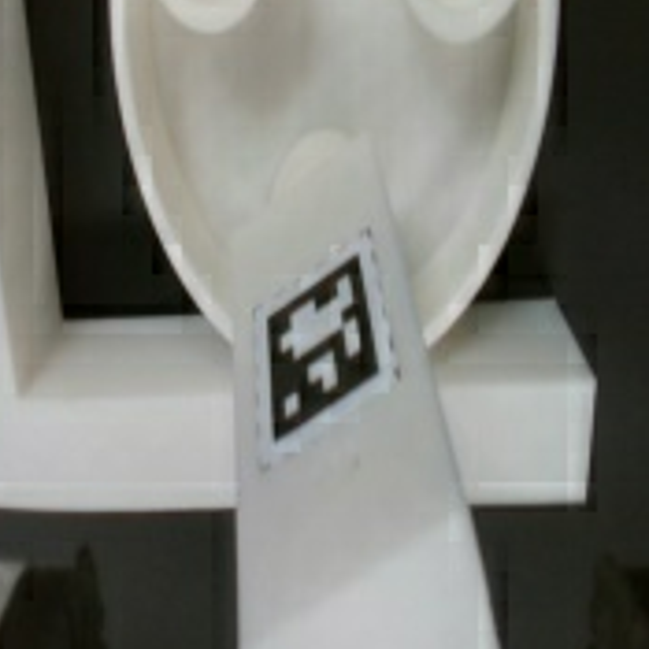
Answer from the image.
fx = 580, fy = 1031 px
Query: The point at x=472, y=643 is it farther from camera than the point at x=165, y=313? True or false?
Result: false
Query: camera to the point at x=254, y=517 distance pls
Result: 9.9cm
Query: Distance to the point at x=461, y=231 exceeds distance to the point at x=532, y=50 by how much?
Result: 2.3cm
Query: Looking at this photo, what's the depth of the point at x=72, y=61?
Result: 16.6cm
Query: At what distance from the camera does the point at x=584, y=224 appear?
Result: 17.6cm
